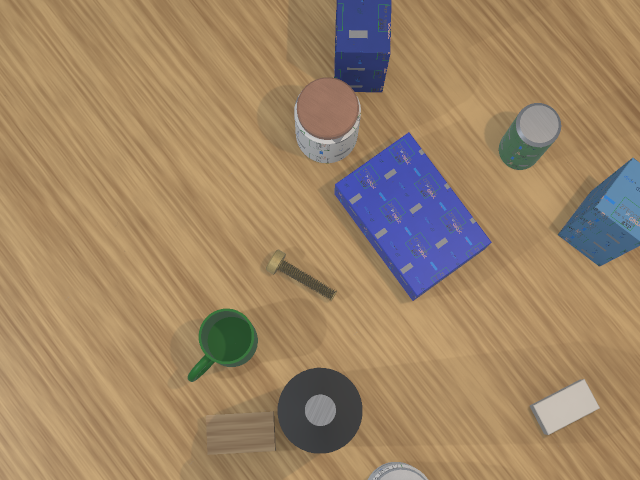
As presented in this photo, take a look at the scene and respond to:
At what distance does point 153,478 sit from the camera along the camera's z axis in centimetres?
138.9

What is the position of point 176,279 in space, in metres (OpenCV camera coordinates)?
(-0.180, 0.050, 1.426)

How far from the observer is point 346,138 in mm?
1341

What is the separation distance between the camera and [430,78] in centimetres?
146.6

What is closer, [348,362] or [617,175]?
[617,175]

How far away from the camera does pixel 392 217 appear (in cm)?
137.3

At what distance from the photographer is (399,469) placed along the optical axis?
1.295 meters

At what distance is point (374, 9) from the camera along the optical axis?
1.310 metres

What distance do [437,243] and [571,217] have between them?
18.7 centimetres

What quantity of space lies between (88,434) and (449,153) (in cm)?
57.2

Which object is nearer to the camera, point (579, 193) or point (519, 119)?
point (519, 119)

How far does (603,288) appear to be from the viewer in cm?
142.6

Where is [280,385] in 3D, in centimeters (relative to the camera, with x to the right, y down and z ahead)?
(-4.9, 18.0, 140.6)

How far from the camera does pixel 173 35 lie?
4.835 feet

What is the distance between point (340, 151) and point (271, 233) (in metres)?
0.139

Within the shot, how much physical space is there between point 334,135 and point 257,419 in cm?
35.5
